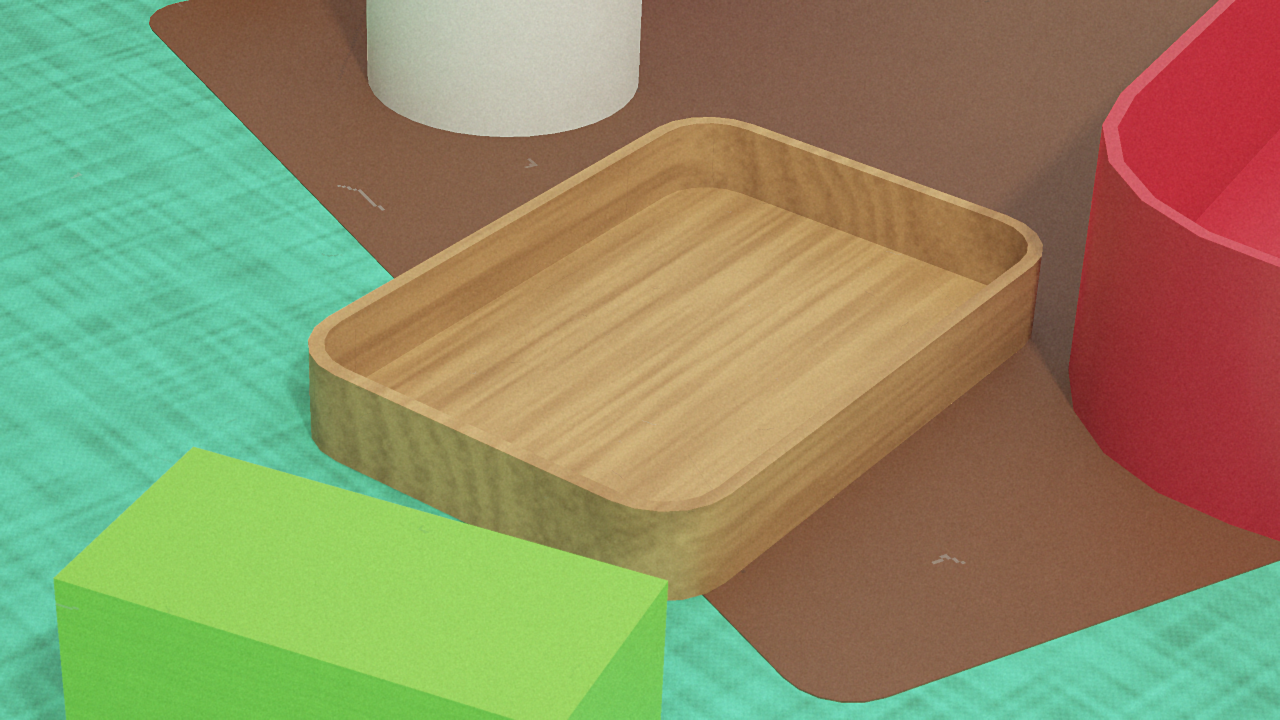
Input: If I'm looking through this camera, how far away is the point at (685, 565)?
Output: around 44.0 centimetres
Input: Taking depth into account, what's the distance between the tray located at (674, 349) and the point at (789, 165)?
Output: around 6.1 centimetres
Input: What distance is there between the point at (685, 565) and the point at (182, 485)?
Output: around 8.9 centimetres
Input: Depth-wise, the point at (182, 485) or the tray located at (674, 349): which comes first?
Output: the point at (182, 485)
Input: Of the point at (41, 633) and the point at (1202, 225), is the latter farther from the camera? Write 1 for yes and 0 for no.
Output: 1
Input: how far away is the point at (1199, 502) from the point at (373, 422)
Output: around 14.2 centimetres
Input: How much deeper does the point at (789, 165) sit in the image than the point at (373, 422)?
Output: around 8.3 centimetres
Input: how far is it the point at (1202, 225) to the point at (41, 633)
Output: around 25.1 centimetres
